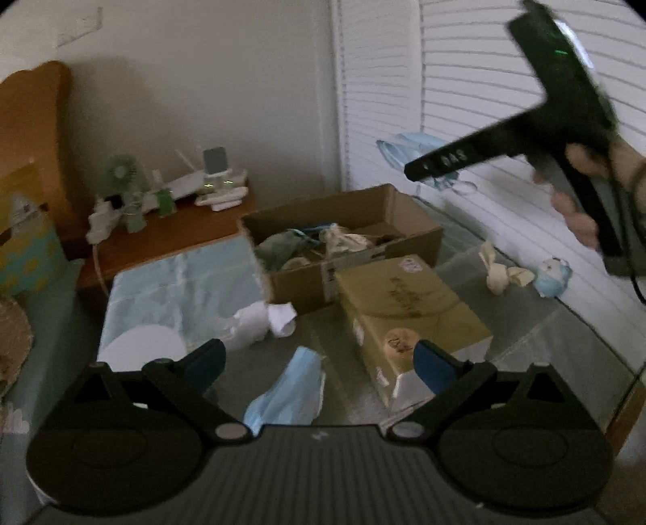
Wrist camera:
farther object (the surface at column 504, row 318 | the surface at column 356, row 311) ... surface at column 504, row 318
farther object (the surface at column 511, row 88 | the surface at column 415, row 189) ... surface at column 415, row 189
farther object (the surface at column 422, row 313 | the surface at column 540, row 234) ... surface at column 540, row 234
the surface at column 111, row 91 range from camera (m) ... 0.622
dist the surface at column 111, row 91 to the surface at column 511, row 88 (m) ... 0.995
